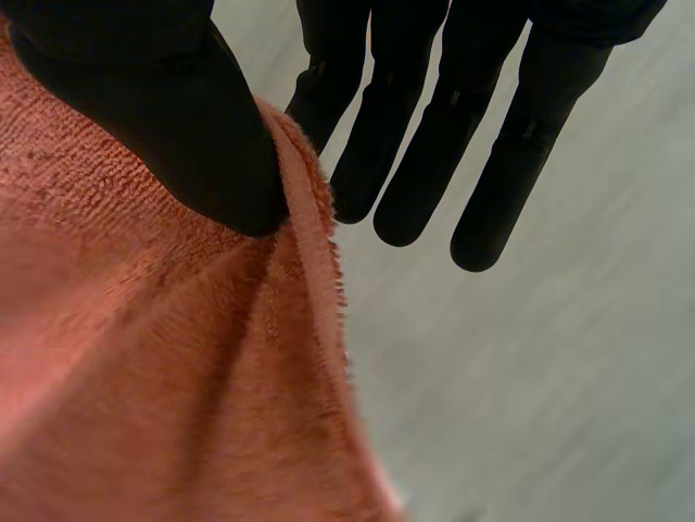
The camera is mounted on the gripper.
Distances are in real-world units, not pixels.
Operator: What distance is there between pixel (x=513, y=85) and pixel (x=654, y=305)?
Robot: 30.0 centimeters
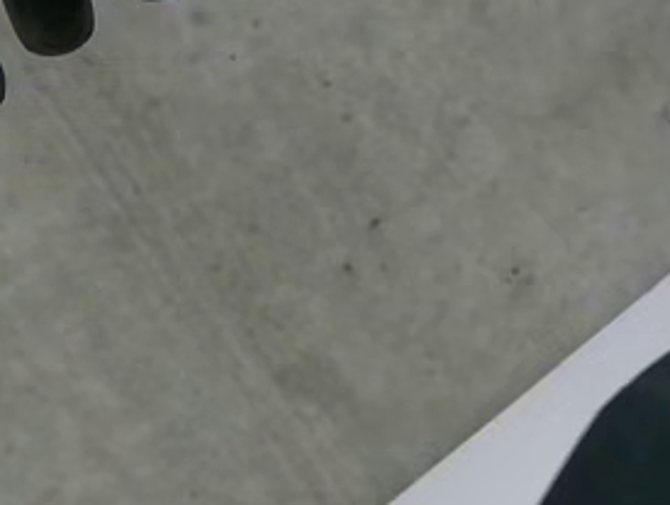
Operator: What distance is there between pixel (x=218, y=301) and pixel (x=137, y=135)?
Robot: 12.3 centimeters
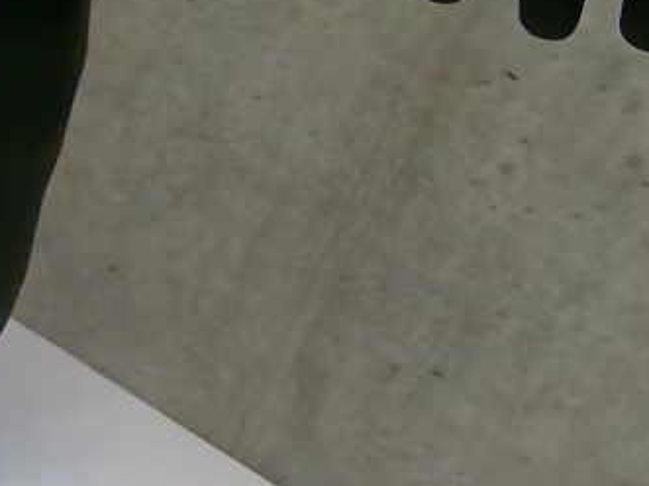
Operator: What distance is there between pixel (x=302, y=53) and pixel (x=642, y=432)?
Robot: 45.2 centimeters
